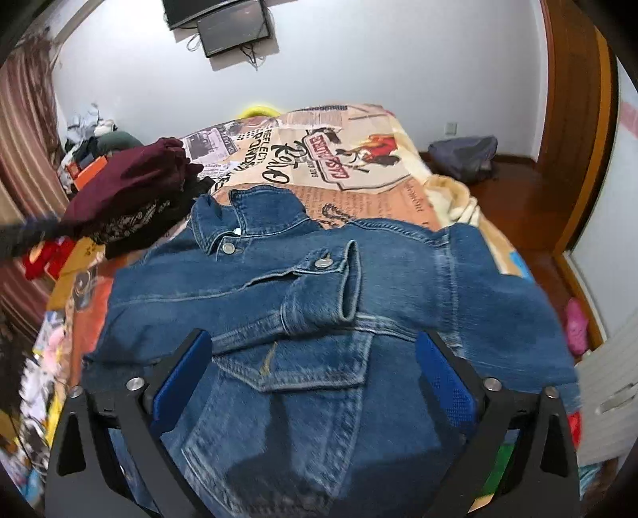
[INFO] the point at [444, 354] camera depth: 83 mm
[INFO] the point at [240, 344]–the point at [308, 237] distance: 150 mm
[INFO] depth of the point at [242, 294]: 247 mm
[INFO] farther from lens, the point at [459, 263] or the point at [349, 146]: the point at [349, 146]
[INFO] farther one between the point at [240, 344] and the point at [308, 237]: the point at [308, 237]
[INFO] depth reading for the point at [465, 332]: 141 mm
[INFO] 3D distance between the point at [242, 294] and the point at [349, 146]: 498 mm
